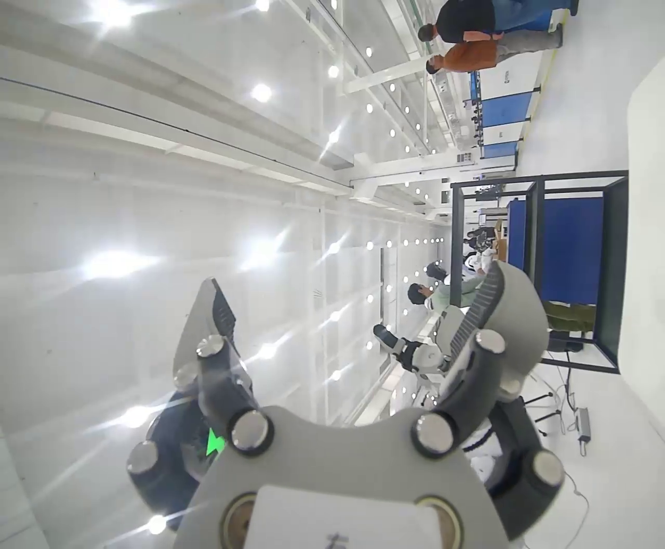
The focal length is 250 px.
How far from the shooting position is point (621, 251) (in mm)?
1059

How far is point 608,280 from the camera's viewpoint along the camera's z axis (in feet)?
3.855
